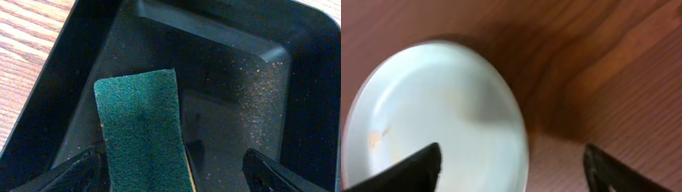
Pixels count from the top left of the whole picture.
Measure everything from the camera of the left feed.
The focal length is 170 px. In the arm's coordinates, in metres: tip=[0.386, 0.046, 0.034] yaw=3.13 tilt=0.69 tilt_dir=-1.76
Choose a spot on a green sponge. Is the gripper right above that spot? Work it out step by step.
Green sponge: pixel (141, 133)
Spot straight below the gripper: (165, 152)
Error right in the image ≈ -0.017 m
Error up in the image ≈ 0.014 m
Image right, in the arm's axes = (cos(yaw), sin(yaw)) = (cos(3.13), sin(3.13)) = (-1.000, 0.012)
Image up, in the arm's axes = (-sin(yaw), cos(yaw)) = (-0.012, -1.000)
Move = error right · image right + error up · image up = -0.017 · (-1.000, 0.012) + 0.014 · (-0.012, -1.000) = (0.017, -0.014) m
Goal = tip + move = (0.386, 0.046) + (0.017, -0.014) = (0.403, 0.032) m
Distance to move = √(0.017² + (-0.014)²) = 0.022 m
Lined up (within 0.02 m)? 0.022 ≥ 0.02, so no
